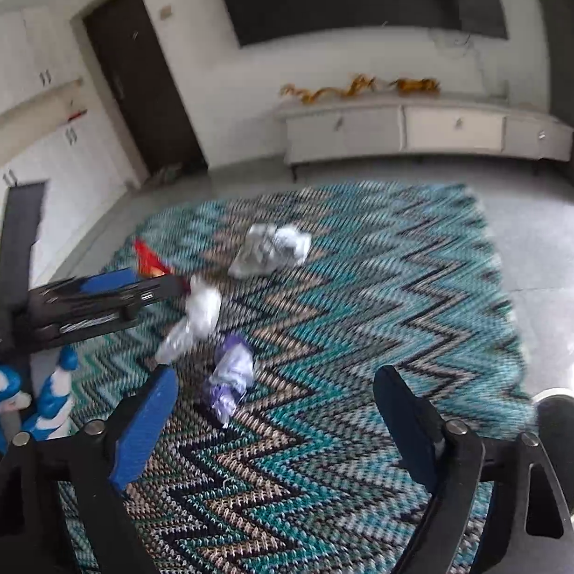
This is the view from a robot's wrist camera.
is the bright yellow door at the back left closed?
the door at the back left is dark brown, not bright yellow, and it looks closed.

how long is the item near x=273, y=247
About 7.9 centimeters.

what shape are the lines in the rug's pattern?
zigzag

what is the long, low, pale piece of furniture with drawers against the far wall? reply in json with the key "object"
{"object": "cabinet"}

